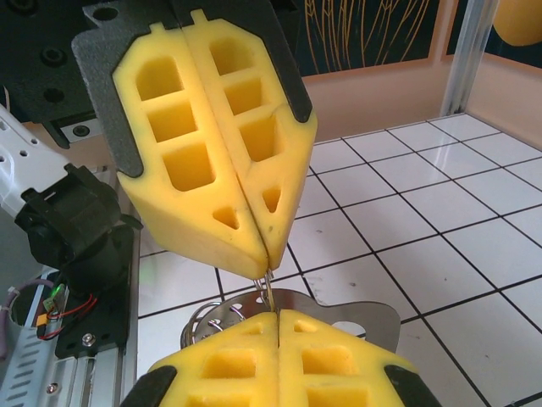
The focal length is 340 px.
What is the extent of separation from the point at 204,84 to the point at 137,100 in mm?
16

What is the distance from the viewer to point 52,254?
1.062 ft

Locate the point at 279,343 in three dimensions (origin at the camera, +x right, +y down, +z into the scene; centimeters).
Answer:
(0.2, 2.9, 7.2)

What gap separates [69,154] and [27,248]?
22.0cm

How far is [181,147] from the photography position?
0.078 metres

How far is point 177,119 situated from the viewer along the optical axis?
0.082 meters

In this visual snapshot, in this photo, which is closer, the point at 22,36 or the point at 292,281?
the point at 22,36

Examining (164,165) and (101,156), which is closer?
(164,165)

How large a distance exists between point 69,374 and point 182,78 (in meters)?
0.367

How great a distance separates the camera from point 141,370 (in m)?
0.331

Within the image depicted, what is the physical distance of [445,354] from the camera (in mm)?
324

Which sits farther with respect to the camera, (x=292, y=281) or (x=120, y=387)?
(x=292, y=281)

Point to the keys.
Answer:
(364, 320)

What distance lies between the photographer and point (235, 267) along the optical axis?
87 mm

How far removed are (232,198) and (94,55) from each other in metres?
0.047

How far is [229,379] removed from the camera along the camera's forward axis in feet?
0.198

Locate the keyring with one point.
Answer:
(268,289)

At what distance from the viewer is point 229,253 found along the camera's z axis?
8.1 centimetres

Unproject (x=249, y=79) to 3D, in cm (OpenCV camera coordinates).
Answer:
(-0.5, -3.2, 8.5)
